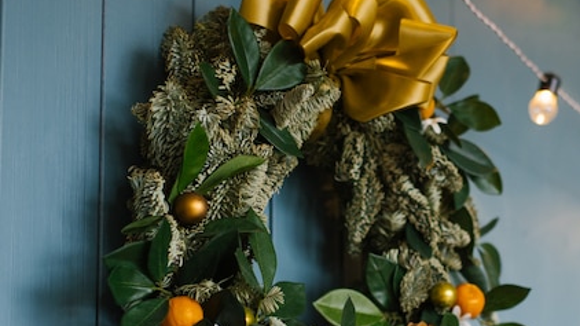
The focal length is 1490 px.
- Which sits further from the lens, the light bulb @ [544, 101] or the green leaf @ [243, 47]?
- the light bulb
